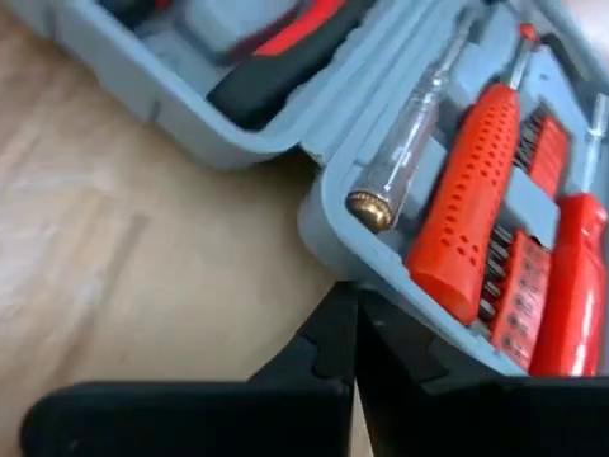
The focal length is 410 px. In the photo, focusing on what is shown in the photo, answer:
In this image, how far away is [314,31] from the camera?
0.124 m

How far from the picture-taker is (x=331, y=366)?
0.061 meters

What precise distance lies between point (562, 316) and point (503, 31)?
12.7 cm

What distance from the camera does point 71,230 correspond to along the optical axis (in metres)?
0.093

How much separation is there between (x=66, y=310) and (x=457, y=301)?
0.092 m

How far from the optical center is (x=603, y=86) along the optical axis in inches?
8.51

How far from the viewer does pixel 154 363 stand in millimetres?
90

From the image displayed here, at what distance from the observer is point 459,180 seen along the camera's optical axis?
12.7 cm

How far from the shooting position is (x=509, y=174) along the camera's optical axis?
140mm

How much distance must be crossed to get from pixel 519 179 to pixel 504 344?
6.2cm

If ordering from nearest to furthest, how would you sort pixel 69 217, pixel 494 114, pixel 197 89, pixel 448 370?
pixel 448 370 < pixel 69 217 < pixel 197 89 < pixel 494 114

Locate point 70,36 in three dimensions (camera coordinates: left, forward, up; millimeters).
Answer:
(52, 94, 43)

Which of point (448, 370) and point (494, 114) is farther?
point (494, 114)

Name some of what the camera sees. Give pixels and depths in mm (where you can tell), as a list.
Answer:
- clear-handled tester [409,133]
- red screwdriver [470,202]: 123 mm

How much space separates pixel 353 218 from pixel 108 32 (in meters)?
0.068

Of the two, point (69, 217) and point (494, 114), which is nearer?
point (69, 217)

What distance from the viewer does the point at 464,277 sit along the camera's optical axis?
0.109 m

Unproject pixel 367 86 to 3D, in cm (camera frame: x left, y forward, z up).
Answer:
(-1.9, 12.4, 4.3)
